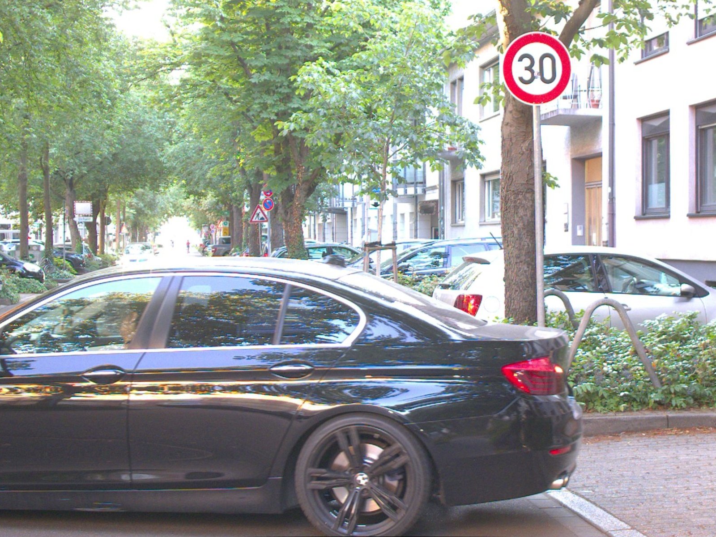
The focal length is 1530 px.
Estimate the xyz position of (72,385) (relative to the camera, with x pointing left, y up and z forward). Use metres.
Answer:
(1.46, -0.60, 7.85)

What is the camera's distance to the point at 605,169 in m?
35.4

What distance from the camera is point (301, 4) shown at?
3641cm

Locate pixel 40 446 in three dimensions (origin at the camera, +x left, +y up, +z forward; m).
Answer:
(1.64, -0.91, 7.92)

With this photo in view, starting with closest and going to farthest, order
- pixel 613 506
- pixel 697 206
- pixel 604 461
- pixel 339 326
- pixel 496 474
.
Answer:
pixel 496 474 < pixel 339 326 < pixel 613 506 < pixel 604 461 < pixel 697 206

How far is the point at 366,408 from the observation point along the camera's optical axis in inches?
302

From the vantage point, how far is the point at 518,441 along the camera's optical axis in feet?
25.0

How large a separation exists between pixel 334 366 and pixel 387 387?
290 mm

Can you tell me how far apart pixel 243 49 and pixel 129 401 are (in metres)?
34.4

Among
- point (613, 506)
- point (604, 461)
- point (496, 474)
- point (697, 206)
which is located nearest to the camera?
point (496, 474)

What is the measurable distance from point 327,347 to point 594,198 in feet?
87.9

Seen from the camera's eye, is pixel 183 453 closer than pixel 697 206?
Yes

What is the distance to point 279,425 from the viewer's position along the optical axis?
765cm

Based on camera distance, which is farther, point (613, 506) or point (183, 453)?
point (613, 506)

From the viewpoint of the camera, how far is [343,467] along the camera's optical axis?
7.73 meters

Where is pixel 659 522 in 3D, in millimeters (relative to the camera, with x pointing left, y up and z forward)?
(-1672, -1402, 8500)

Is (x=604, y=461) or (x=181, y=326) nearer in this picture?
(x=181, y=326)

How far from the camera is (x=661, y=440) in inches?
457

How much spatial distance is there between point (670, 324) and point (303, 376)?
7341 mm

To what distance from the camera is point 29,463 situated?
7.94 metres

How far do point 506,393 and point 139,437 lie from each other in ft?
6.13

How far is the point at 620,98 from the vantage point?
105 ft

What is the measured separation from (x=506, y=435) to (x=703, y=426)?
15.2 feet
